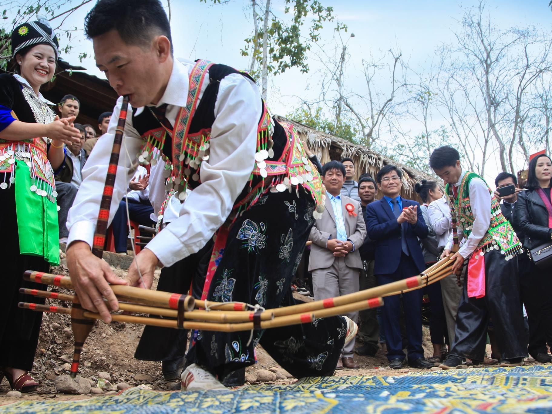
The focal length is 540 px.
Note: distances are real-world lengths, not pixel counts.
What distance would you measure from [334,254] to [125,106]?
360 centimetres

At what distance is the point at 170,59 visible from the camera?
2.15 meters

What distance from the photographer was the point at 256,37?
561 inches

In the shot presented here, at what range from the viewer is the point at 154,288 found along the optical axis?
5528mm

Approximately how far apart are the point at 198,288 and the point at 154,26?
162 centimetres

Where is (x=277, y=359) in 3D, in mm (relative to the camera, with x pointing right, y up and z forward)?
(9, -720, 2549)

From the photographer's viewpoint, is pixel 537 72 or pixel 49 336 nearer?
pixel 49 336

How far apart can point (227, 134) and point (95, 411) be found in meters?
1.06

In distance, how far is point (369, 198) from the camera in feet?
21.5

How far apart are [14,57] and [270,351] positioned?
2.31 meters

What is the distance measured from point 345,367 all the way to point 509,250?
1870 mm

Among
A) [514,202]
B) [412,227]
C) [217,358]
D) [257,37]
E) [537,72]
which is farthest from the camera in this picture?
[537,72]

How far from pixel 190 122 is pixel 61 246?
322 centimetres

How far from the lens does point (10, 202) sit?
2.89 meters

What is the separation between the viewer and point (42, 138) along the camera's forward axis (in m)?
3.16

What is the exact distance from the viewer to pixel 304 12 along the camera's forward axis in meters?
14.7

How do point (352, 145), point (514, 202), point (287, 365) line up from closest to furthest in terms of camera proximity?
point (287, 365), point (514, 202), point (352, 145)

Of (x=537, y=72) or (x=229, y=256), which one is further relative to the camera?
(x=537, y=72)

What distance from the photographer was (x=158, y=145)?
2.39 m

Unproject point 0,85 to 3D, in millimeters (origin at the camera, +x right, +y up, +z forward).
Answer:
(-1518, 667, 2970)

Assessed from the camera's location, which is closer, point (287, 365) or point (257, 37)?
point (287, 365)

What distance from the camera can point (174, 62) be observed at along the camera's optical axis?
2.18m

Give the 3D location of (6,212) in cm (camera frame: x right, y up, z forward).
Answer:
(-144, -3, 288)
